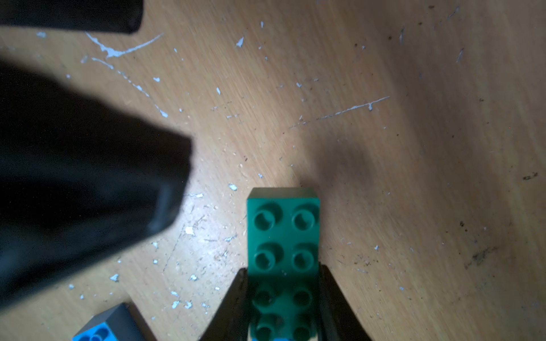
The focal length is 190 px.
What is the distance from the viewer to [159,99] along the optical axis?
15.2 centimetres

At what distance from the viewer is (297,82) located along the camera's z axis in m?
0.152

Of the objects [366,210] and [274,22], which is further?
[366,210]

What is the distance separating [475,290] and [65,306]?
1.239 ft

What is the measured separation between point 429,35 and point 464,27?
2.8 centimetres

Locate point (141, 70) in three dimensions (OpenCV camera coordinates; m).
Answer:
(-0.104, -0.072, 0.149)

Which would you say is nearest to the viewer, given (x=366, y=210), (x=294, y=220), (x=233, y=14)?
(x=294, y=220)

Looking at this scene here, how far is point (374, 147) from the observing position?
0.159 m

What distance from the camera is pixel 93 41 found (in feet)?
0.476

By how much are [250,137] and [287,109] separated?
0.037 meters

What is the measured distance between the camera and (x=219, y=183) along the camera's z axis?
161 millimetres

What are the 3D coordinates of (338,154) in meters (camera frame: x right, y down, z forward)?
(0.053, -0.012, 0.160)

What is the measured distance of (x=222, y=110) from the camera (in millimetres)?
153

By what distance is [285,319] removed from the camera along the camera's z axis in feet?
0.272

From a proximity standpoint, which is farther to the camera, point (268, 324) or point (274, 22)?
point (274, 22)

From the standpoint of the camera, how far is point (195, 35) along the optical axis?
14.6 centimetres

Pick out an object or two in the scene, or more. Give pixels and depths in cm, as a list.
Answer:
- long green brick (283, 233): 8.0 cm
